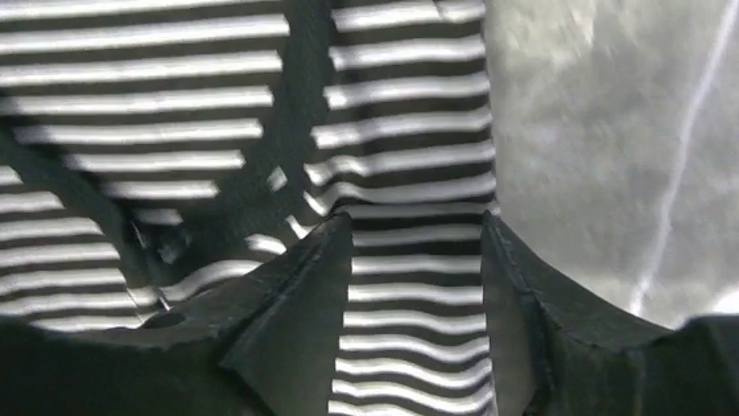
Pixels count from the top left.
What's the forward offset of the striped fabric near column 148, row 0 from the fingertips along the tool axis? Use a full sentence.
Looking down the gripper's axis, the fingertips are behind the striped fabric by 4.5 cm.
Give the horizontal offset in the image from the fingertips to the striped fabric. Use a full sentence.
The sideways correction needed to align the end effector with the striped fabric is 7.5 cm to the left.
